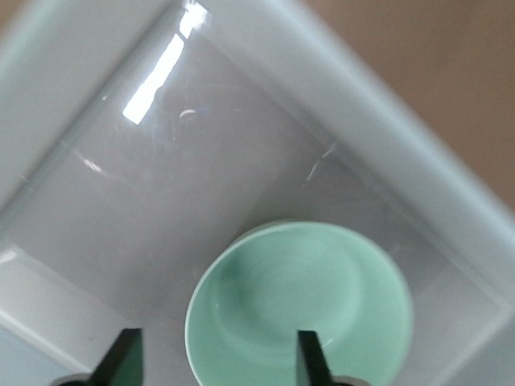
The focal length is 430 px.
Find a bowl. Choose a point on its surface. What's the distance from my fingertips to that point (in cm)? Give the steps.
Where the fingertips would meet: pixel (219, 350), depth ≈ 16.4 cm
Bowl: pixel (300, 321), depth ≈ 27.6 cm
Ahead = object depth − fingertip depth = 27.6 − 16.4 = 11.2 cm
Right of the fingertips ≈ 4.5 cm
Down from the fingertips ≈ 2.4 cm
Straight-line distance = √(ahead² + right² + down²) = √(11.2² + 4.5² + 2.4²) = 12.3 cm
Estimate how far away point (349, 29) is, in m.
0.242
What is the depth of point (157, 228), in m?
0.256
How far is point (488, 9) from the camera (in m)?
0.246
